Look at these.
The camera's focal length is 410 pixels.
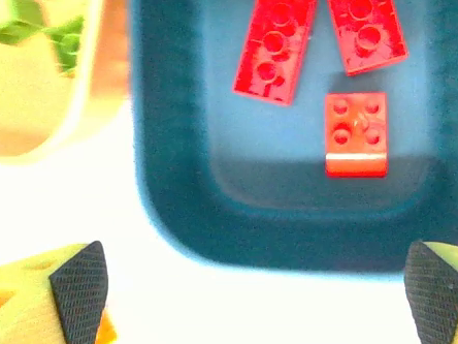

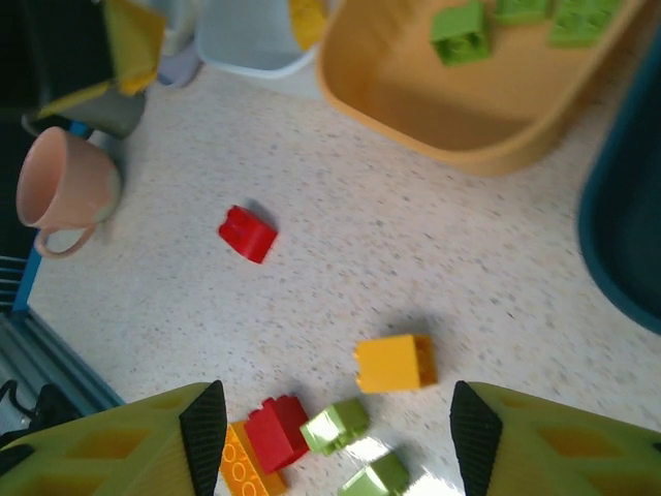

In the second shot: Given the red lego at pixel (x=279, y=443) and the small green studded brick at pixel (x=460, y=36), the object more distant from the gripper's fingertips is the small green studded brick.
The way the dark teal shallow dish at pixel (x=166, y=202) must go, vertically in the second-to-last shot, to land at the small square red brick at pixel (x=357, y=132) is up.
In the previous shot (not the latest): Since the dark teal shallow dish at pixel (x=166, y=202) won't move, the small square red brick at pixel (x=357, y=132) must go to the left in the image to meet it.
